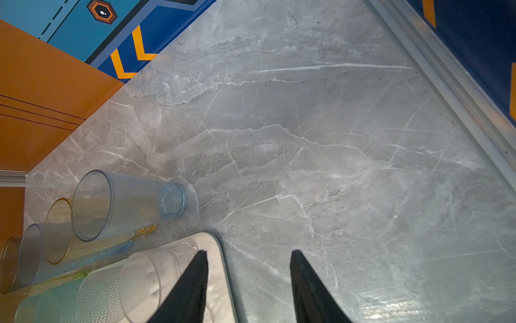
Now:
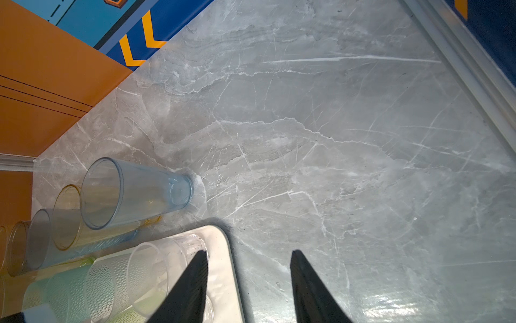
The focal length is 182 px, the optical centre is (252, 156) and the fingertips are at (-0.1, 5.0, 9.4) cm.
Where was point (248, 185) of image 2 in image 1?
[238, 191]
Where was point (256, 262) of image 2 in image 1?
[249, 266]
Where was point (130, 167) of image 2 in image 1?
[121, 179]
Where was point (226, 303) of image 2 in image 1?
[224, 314]
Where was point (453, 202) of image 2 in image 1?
[429, 198]
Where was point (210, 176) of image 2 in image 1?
[201, 184]
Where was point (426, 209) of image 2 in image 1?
[406, 206]
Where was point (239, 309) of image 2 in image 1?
[232, 314]
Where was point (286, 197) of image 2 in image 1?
[275, 201]
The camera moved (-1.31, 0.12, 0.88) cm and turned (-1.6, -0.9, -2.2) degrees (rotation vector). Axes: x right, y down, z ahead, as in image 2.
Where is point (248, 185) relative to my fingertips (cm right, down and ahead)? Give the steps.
Match in image 1: (238, 191)
Lens distortion: small
With the camera's turn undone = (238, 191) rotated by (1.6, 0.9, 2.2) degrees = (240, 185)
Disparity in x = 240 - 248 = -8 px, too small to triangulate
Depth ≈ 29.6 cm
Right of the camera ≈ -0.6 cm
Down from the camera ≈ 4.5 cm
Offset = (right, down, depth) - fingertips = (-0.6, 4.5, 29.6) - (-0.1, 5.0, 9.4) = (-0.5, -0.5, 20.2) cm
Between the fingers? no
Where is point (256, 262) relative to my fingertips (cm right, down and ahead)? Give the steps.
Match in image 1: (249, 266)
Lens distortion: small
With the camera's turn undone = (249, 266) rotated by (1.6, 0.9, 2.2) degrees = (248, 259)
Disparity in x = 248 - 256 = -8 px, too small to triangulate
Depth ≈ 27.1 cm
Right of the camera ≈ 0.7 cm
Down from the camera ≈ 14.8 cm
Offset = (right, down, depth) - fingertips = (0.7, 14.8, 27.1) - (-0.1, 5.0, 9.4) = (0.8, 9.8, 17.7) cm
Between the fingers? no
